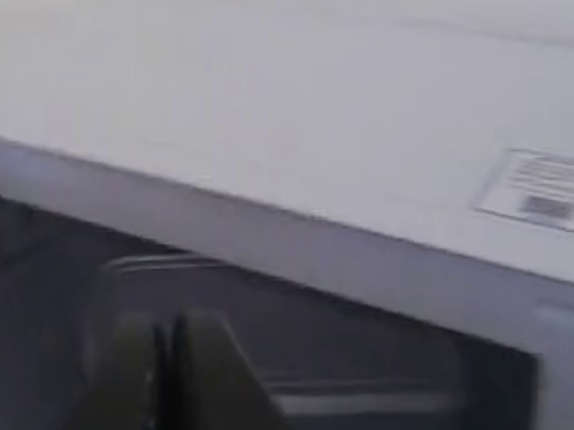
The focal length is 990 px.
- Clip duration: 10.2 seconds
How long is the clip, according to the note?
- 10.2 seconds
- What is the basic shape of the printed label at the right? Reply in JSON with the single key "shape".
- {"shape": "rectangle"}
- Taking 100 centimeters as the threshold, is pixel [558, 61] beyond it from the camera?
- No
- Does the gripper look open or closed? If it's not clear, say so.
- It isn't clear, because the dark shapes at the bottom of the photo are too blurry to tell.
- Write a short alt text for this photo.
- A blurry, tilted view of a pale flat surface with a printed label on it and a dark space beneath its edge.
